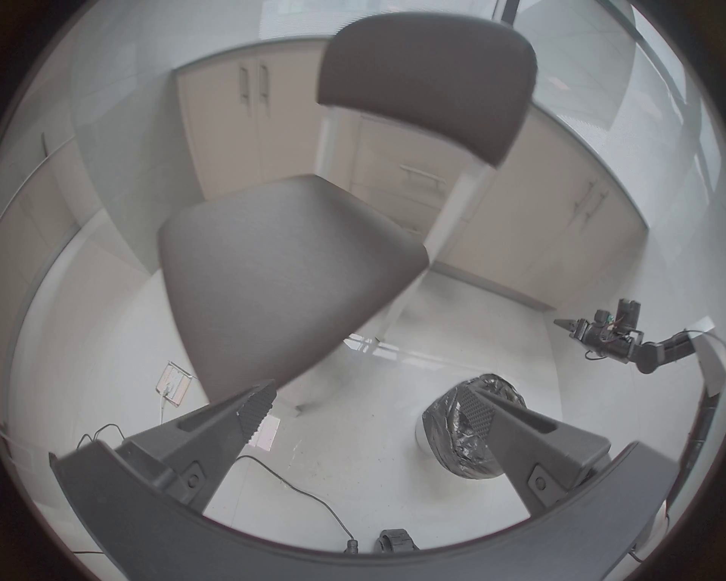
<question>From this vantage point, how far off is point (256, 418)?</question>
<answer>7.3 centimeters</answer>
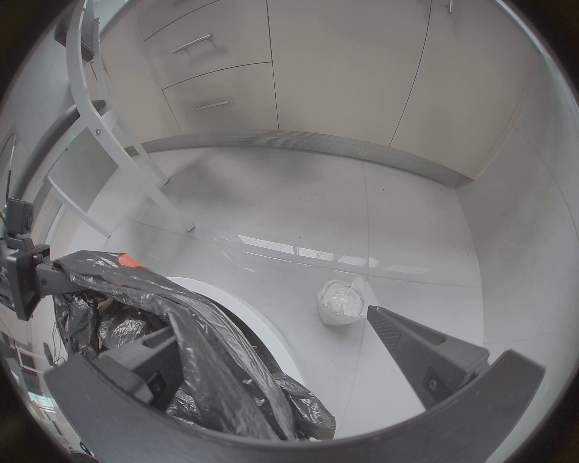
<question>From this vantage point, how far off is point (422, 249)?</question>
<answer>37.7 centimeters</answer>
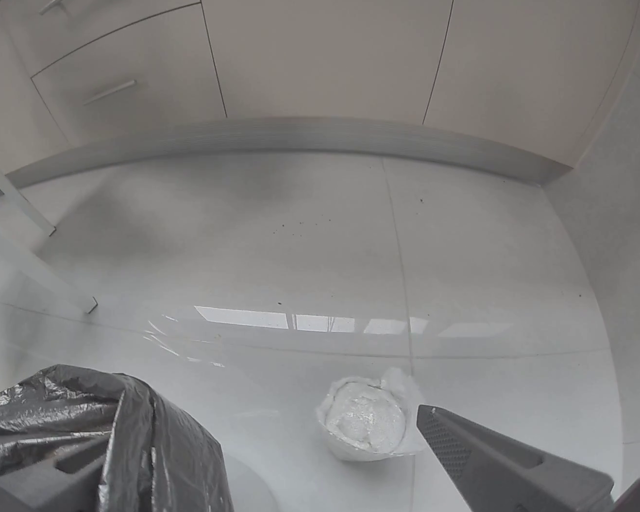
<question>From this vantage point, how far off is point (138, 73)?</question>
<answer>35.5 centimeters</answer>
